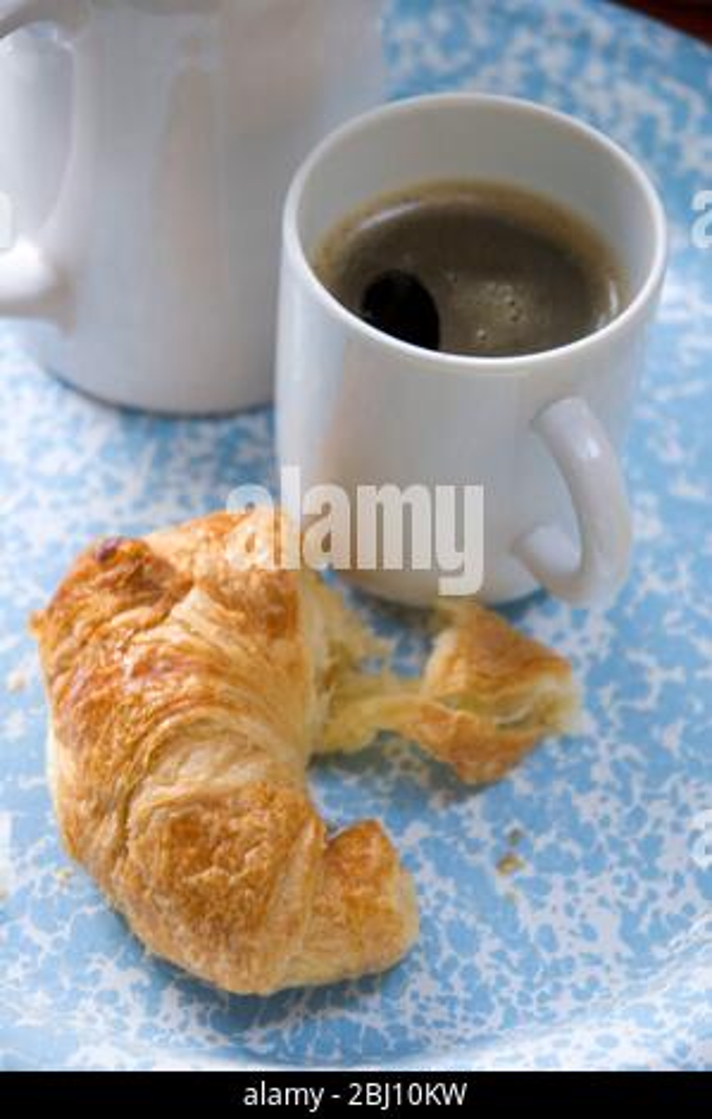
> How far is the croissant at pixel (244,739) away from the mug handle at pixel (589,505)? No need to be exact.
0.09 m
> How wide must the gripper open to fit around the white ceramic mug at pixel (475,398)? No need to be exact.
0.08 m
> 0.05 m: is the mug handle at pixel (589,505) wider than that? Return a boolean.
false
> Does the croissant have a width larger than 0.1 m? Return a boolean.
false
